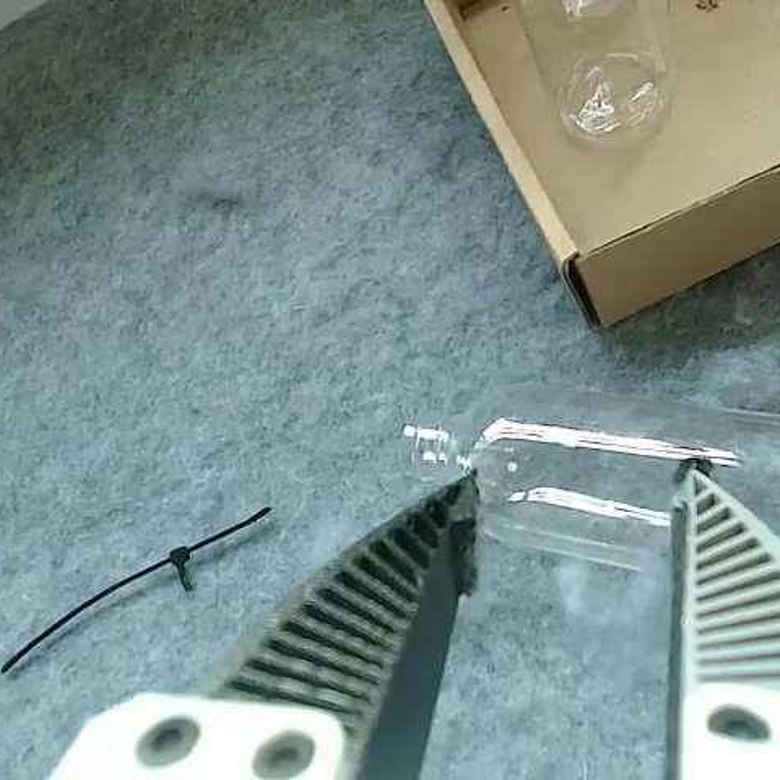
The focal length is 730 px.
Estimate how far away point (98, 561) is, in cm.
24.8
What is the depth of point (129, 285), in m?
0.288
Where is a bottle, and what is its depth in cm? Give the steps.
Position in the image: (574, 467)
Endpoints: (618, 565), (640, 398)
Span in the image = sqrt((640 - 618)^2 + (565 - 398)^2) = 168 px
Real span: about 4.6 cm
Distance = focal length * real span / span in the image = 730 * 4.6 / 168 = 20.0 cm
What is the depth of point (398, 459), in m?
0.225
